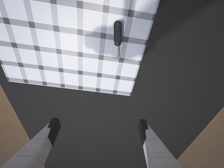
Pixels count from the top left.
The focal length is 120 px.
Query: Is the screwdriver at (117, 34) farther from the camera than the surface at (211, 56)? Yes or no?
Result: No
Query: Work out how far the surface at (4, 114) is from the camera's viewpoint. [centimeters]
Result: Depth: 138.8cm.
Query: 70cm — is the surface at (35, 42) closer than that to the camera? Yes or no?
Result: Yes
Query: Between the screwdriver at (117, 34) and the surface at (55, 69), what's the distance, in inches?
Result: Best guess: 7.7in.
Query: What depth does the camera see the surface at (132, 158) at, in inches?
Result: That's 24.6in.
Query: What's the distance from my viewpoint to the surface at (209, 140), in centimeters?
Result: Close to 166.3cm.
